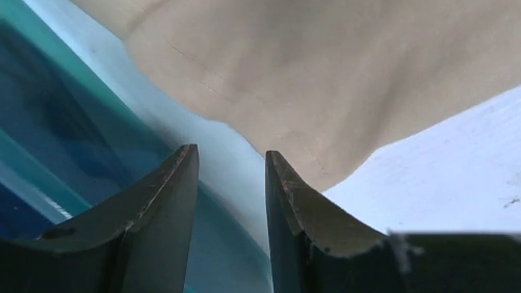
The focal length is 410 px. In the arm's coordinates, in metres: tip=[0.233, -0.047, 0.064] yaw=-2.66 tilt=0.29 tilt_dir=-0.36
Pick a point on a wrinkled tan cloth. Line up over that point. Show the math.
Wrinkled tan cloth: at (327, 6)
Spot straight below the gripper: (256, 77)
Error right in the picture ≈ 0.028 m
Error up in the picture ≈ 0.038 m
Picture right, in the arm's axes = (cos(yaw), sin(yaw)) = (cos(-2.66), sin(-2.66)) = (-0.886, -0.463)
Picture up, in the arm's axes = (-sin(yaw), cos(yaw)) = (0.463, -0.886)
Move = error right * picture right + error up * picture up = 0.028 * (-0.886, -0.463) + 0.038 * (0.463, -0.886) = (-0.007, -0.047) m
Goal = tip + move = (0.233, -0.047) + (-0.007, -0.047) = (0.226, -0.094) m
Length of the move = sqrt((-0.007)^2 + (-0.047)^2) = 0.048 m
Lined up to begin with (within 0.02 m)? 0.048 >= 0.02, so no
